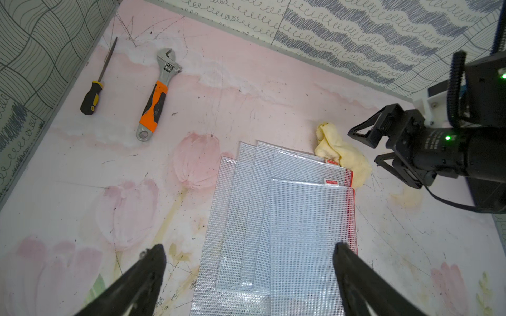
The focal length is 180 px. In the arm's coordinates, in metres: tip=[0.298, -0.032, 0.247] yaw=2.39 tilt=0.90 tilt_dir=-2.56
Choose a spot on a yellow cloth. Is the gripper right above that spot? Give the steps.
Yellow cloth: pixel (332, 148)
Spot straight below the gripper: (211, 240)
Error right in the picture ≈ 0.241 m
Error up in the picture ≈ 0.168 m
Picture right, in the arm's axes = (cos(yaw), sin(yaw)) = (cos(2.39), sin(2.39)) = (-0.731, 0.683)
Picture up, in the arm's axes = (-sin(yaw), cos(yaw)) = (-0.683, -0.731)
Move = error right * picture right + error up * picture up = 0.241 * (-0.731, 0.683) + 0.168 * (-0.683, -0.731) = (-0.291, 0.042) m
Target = tip + move = (0.298, -0.032) + (-0.291, 0.042) = (0.007, 0.010) m
Distance to move = sqrt((-0.291)^2 + 0.042^2) = 0.294 m
Lined up (within 0.02 m)? 0.294 >= 0.02, so no
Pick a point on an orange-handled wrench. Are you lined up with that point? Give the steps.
Orange-handled wrench: pixel (166, 56)
Spot straight below the gripper: (211, 240)
Error right in the picture ≈ -0.121 m
Error up in the picture ≈ 0.328 m
Picture right, in the arm's axes = (cos(yaw), sin(yaw)) = (cos(2.39), sin(2.39)) = (-0.731, 0.683)
Picture up, in the arm's axes = (-sin(yaw), cos(yaw)) = (-0.683, -0.731)
Move = error right * picture right + error up * picture up = -0.121 * (-0.731, 0.683) + 0.328 * (-0.683, -0.731) = (-0.136, -0.322) m
Target = tip + move = (0.298, -0.032) + (-0.136, -0.322) = (0.162, -0.354) m
Distance to move = sqrt((-0.136)^2 + (-0.322)^2) = 0.350 m
Lined up (within 0.02 m)? 0.350 >= 0.02, so no
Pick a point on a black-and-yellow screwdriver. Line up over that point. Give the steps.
Black-and-yellow screwdriver: pixel (90, 101)
Spot straight below the gripper: (211, 240)
Error right in the picture ≈ -0.219 m
Error up in the picture ≈ 0.202 m
Picture right, in the arm's axes = (cos(yaw), sin(yaw)) = (cos(2.39), sin(2.39)) = (-0.731, 0.683)
Picture up, in the arm's axes = (-sin(yaw), cos(yaw)) = (-0.683, -0.731)
Move = error right * picture right + error up * picture up = -0.219 * (-0.731, 0.683) + 0.202 * (-0.683, -0.731) = (0.022, -0.297) m
Target = tip + move = (0.298, -0.032) + (0.022, -0.297) = (0.320, -0.329) m
Distance to move = sqrt(0.022^2 + (-0.297)^2) = 0.298 m
Lined up already (within 0.02 m)? 0.298 >= 0.02, so no
